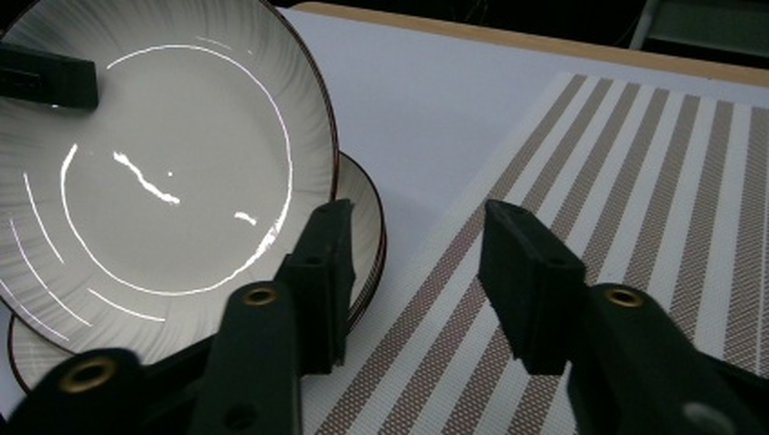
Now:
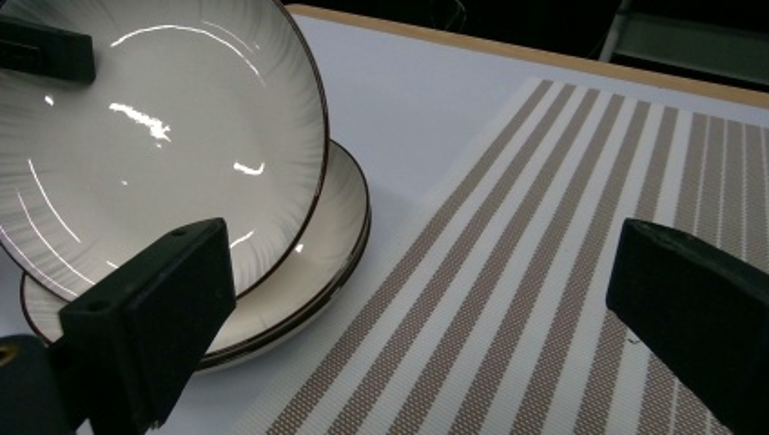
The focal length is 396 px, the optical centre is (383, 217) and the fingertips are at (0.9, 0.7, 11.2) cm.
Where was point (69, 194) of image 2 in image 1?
[66, 227]
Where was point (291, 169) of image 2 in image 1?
[299, 198]
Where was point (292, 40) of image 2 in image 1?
[300, 57]
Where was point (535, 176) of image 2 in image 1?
[574, 180]
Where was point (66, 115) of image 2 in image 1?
[66, 143]
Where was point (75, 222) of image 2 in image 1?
[70, 255]
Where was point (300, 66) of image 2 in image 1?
[309, 85]
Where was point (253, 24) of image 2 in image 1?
[261, 41]
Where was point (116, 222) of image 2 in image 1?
[112, 256]
